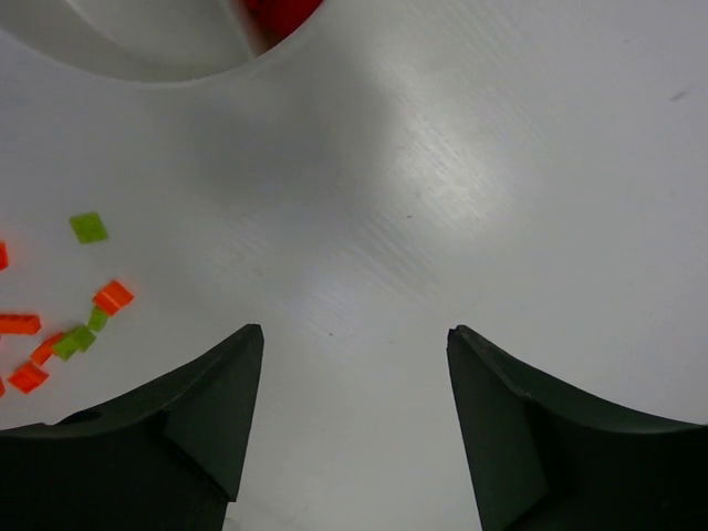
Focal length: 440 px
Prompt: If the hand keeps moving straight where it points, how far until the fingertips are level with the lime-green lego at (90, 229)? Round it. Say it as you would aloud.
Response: four inches

